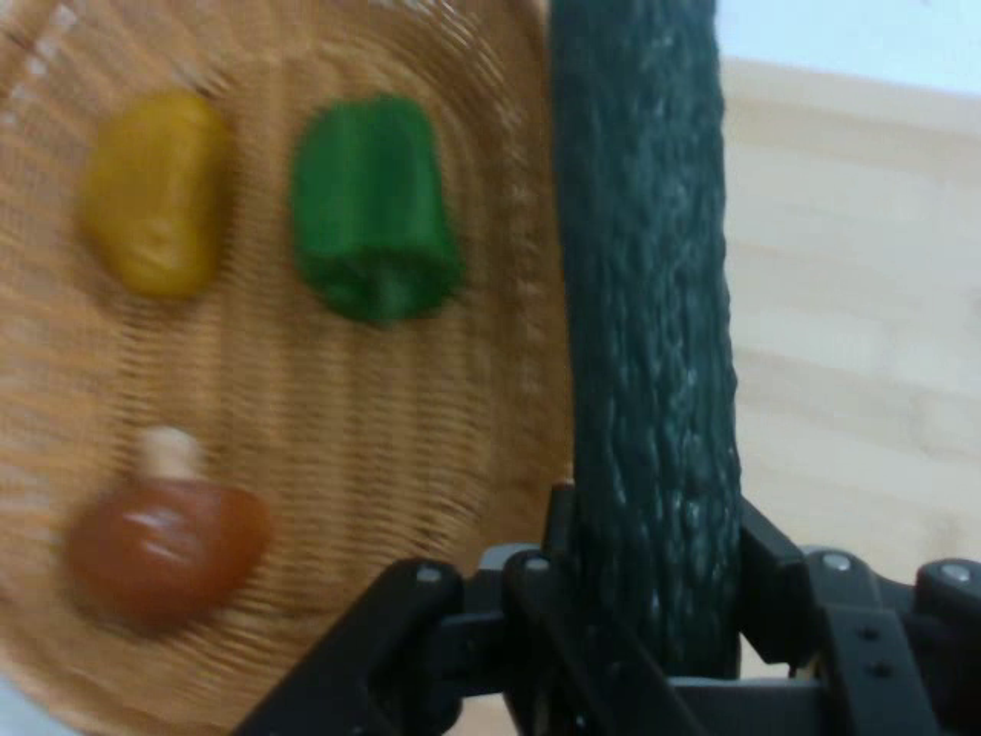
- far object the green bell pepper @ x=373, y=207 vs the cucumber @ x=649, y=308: green bell pepper
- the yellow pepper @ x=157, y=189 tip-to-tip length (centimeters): 9
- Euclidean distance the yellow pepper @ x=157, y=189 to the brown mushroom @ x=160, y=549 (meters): 0.14
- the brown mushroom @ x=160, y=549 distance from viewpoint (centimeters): 34
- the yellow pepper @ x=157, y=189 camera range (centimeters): 38
